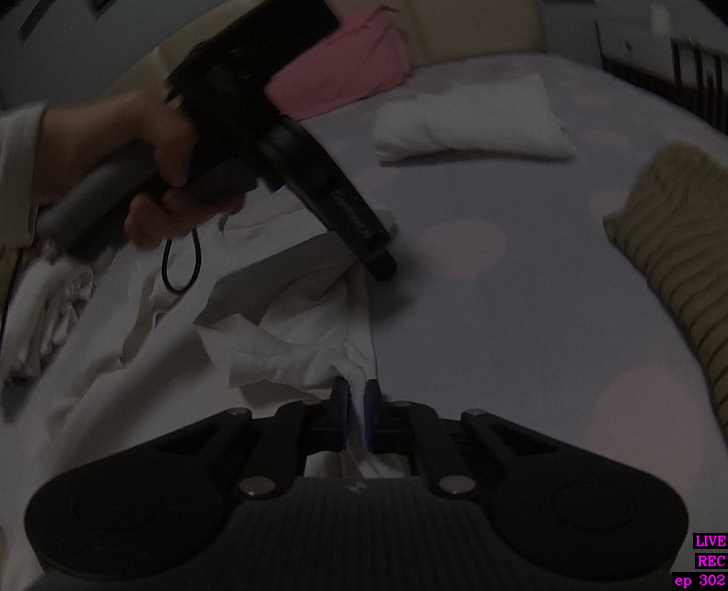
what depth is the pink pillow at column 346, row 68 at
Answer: around 740 millimeters
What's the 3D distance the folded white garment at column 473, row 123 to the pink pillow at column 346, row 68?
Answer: around 648 millimeters
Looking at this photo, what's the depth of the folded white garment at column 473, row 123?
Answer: around 296 millimeters
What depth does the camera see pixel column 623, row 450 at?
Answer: around 106 millimeters
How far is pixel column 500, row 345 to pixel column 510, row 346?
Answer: around 5 millimeters
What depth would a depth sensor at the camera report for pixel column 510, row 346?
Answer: around 163 millimeters
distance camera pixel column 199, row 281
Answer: around 312 millimeters
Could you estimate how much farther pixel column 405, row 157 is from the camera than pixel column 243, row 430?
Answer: around 288 millimeters
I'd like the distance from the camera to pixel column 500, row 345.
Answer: around 166 millimeters
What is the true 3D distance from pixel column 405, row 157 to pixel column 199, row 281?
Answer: around 261 millimeters
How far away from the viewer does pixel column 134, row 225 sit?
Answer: around 126 millimeters
